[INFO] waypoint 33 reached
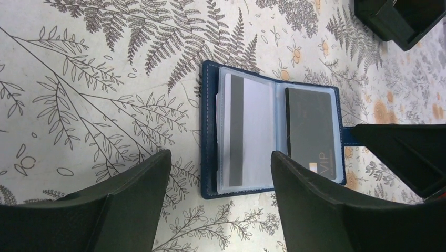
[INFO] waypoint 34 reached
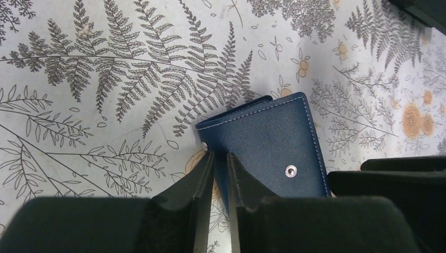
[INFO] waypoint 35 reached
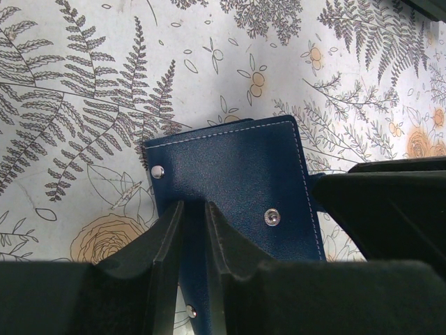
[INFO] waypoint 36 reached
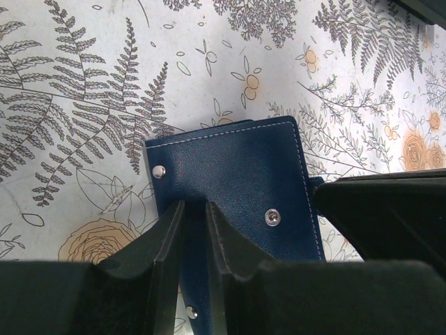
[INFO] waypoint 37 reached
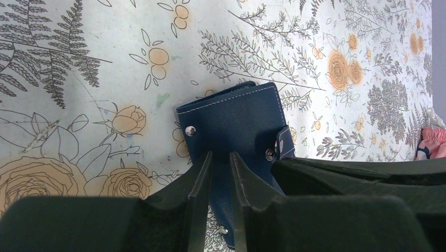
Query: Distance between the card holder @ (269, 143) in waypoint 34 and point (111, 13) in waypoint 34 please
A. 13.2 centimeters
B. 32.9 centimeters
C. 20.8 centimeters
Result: A.
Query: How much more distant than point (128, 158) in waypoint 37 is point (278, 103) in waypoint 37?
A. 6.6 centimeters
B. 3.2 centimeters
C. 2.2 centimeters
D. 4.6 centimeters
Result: D.
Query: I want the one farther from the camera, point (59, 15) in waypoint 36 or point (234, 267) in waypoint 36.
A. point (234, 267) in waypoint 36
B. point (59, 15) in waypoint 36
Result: B.
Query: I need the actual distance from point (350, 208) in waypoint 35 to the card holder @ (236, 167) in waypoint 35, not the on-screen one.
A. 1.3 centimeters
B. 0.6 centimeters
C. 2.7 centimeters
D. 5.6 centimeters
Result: D.
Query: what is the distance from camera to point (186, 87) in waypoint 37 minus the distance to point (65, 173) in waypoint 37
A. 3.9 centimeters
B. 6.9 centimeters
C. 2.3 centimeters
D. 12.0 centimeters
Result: A.
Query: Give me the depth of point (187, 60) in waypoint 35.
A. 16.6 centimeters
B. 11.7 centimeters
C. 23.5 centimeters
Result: A.
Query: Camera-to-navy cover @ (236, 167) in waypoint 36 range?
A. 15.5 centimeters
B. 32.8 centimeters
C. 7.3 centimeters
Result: A.
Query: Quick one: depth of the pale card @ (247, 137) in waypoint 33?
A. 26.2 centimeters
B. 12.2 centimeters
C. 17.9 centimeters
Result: C.
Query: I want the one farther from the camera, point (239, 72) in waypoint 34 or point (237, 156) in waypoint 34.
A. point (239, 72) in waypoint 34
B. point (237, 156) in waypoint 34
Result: A.
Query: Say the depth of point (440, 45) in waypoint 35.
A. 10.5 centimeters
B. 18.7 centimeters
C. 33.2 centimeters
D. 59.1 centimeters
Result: C.
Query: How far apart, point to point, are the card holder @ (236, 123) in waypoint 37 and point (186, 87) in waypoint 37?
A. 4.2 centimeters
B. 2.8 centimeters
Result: A.
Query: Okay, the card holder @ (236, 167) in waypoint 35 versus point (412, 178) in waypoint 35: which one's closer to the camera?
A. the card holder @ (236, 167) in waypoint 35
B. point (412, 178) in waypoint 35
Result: B.
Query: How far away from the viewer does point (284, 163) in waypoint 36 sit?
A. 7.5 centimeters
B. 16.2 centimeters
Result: B.
